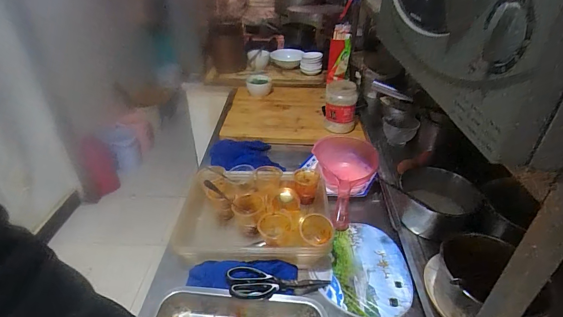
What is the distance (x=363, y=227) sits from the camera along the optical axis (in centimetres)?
77.0

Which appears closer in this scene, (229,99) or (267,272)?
(267,272)

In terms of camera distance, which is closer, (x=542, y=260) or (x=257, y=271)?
(x=542, y=260)

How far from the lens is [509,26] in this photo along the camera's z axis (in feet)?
0.882

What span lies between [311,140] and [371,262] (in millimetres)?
473

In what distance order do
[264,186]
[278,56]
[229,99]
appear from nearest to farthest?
[264,186], [229,99], [278,56]

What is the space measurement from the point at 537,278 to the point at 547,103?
0.190 m

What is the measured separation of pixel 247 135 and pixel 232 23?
71.5cm

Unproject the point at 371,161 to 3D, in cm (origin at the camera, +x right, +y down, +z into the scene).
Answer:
(25.0, 0.7, 92.2)

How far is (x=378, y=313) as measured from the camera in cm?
59.5

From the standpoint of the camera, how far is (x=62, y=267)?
384 mm

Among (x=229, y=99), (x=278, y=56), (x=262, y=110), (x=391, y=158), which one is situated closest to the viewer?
(x=391, y=158)

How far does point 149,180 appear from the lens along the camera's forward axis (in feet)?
7.363

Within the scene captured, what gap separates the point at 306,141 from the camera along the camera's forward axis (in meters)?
1.069

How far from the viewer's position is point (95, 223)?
1795 millimetres

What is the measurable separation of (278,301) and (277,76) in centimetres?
112.7

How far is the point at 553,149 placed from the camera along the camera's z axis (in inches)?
11.08

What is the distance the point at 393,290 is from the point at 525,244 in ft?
1.148

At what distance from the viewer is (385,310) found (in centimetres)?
60.2

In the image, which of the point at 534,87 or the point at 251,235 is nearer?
the point at 534,87

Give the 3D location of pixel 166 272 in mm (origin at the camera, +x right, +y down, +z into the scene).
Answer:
(-225, 224, 648)

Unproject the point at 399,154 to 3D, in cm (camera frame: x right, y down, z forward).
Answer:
(35.3, -1.3, 98.8)

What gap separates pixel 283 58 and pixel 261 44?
1.210 ft
